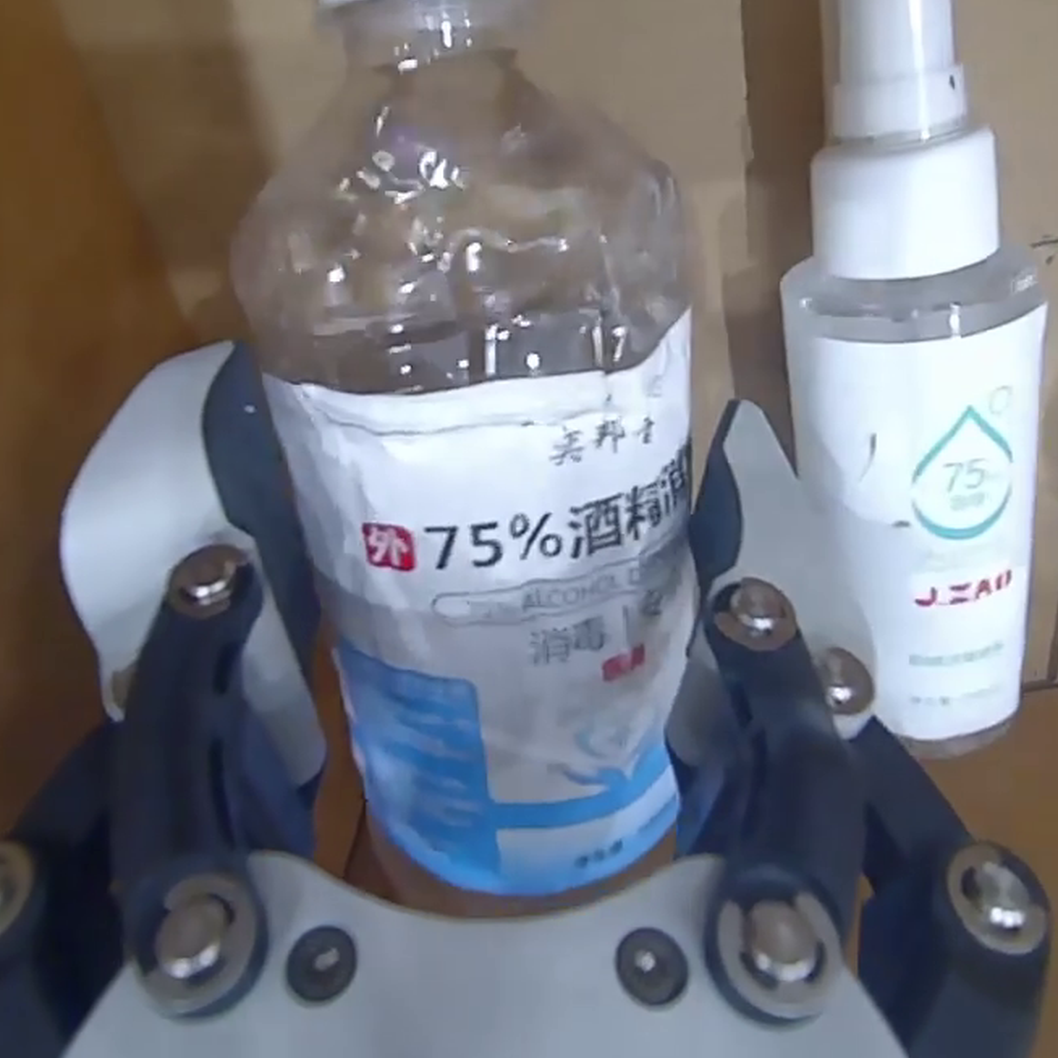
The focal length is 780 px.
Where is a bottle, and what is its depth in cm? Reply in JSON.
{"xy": [460, 283], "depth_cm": 8.6}
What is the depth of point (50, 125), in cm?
12.8
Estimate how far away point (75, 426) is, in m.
0.123
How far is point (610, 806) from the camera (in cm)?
11.6
